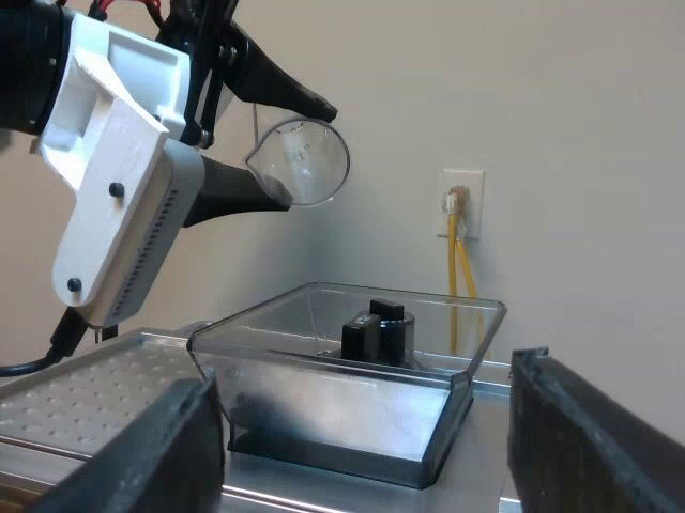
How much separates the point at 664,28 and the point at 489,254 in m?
0.449

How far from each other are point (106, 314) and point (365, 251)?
0.985m

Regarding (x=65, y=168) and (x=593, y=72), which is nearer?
(x=65, y=168)

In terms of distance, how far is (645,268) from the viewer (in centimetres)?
109.0

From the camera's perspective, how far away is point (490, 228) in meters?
1.162

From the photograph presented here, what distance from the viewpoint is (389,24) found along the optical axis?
114.9cm

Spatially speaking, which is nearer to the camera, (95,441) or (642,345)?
(95,441)

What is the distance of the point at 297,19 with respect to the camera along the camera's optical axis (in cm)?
120.1

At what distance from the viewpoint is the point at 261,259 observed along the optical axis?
52.52 inches

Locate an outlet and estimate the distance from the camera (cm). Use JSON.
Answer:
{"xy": [460, 203], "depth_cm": 115.5}

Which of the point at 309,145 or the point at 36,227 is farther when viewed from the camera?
the point at 36,227

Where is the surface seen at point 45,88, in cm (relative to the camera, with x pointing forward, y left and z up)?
(28.2, 13.1, 7.7)

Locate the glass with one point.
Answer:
(316,166)

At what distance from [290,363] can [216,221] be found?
1.084 m

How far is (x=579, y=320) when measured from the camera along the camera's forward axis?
1135mm

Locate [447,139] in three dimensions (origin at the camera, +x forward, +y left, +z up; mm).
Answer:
(1157, -169, 228)

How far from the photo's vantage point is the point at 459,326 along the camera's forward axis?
0.418m

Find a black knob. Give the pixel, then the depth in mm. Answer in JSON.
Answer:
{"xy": [377, 331], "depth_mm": 377}

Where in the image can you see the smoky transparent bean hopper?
(353, 395)

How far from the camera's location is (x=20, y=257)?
1.474 meters

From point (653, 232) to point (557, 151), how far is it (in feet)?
0.672
